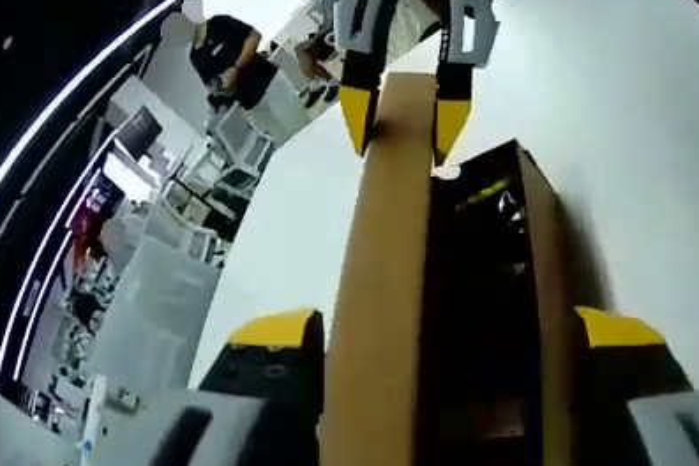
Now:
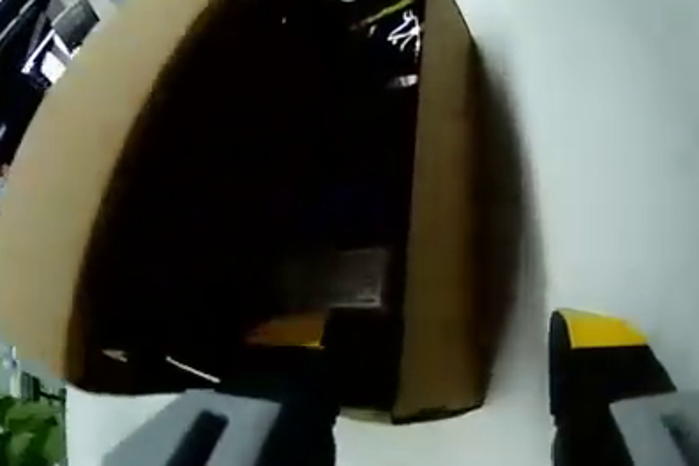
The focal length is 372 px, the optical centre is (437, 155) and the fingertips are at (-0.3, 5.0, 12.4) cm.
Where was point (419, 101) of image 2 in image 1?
[536, 288]
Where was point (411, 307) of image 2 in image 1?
[546, 431]
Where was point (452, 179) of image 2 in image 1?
[560, 335]
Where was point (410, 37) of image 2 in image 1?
[513, 221]
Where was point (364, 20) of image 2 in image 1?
[467, 200]
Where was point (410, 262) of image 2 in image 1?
[543, 404]
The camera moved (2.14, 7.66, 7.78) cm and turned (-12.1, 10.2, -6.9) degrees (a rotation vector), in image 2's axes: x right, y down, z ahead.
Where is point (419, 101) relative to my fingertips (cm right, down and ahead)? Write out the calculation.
Match in image 1: (536, 288)
Lens distortion: too large to triangulate
Depth ≈ 17.3 cm
Right of the camera = (x - centre x) · depth / focal length = (419 - 437) · 17.3 / 372 = -0.8 cm
Down from the camera = (y - centre y) · depth / focal length = (101 - 155) · 17.3 / 372 = -2.5 cm
From the fingertips = (right, down, depth) - fingertips = (-0.8, -2.5, 17.3) - (-0.3, 5.0, 12.4) = (-0.5, -7.5, 4.9) cm
Between the fingers? no
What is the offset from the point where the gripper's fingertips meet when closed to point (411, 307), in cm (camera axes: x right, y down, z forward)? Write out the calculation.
Match in image 1: (546, 431)
Lens distortion: too large to triangulate
Depth ≈ 12.4 cm
Right of the camera ≈ -0.9 cm
Down from the camera ≈ 5.4 cm
From the fingertips = (right, down, depth) - fingertips = (-0.9, 5.4, 12.4) - (-0.3, 5.0, 12.4) = (-0.6, 0.4, 0.0) cm
Between the fingers? yes
